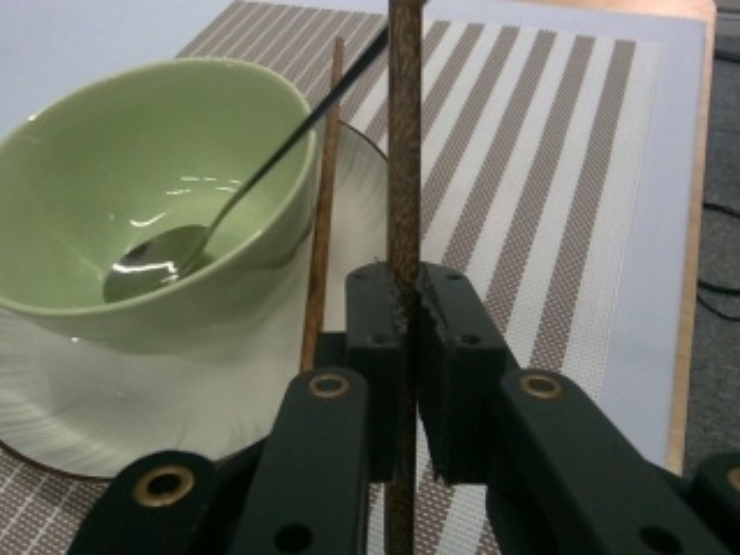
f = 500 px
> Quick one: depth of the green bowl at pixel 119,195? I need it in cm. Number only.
21.4
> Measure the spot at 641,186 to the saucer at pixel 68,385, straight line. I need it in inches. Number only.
10.2
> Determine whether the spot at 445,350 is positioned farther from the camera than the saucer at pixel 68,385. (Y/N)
N
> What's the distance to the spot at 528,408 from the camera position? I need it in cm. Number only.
6.7
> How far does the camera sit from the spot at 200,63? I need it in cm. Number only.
19.8
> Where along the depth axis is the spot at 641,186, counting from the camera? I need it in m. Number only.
0.234
